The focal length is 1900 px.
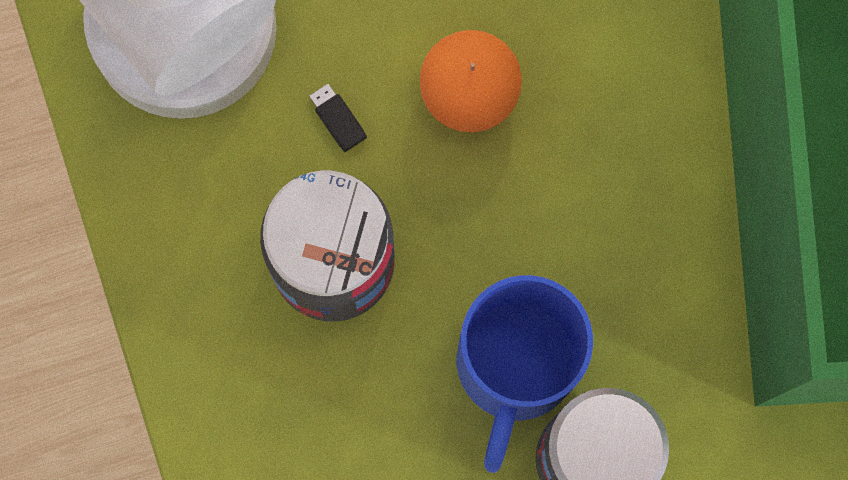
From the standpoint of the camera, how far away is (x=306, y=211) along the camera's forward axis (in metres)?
1.070

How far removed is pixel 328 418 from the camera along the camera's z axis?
1161mm

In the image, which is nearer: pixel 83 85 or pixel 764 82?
pixel 764 82

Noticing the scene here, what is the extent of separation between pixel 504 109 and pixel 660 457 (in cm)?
24.3

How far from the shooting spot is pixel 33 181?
1832mm

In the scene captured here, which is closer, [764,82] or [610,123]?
[764,82]

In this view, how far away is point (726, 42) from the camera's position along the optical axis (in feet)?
3.902

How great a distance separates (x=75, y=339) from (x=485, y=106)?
30.68 inches

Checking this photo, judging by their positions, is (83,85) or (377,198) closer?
(377,198)

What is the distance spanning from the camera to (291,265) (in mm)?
1065

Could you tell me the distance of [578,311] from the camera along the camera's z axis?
1074 mm

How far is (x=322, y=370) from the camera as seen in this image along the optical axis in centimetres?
116.6

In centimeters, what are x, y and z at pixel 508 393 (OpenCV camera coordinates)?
(5.2, 9.4, 116.0)

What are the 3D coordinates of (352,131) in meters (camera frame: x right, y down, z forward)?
(-0.045, -0.068, 1.183)

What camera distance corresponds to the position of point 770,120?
1067mm

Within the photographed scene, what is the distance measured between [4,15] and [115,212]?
74.2 cm

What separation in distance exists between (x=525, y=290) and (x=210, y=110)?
232 millimetres
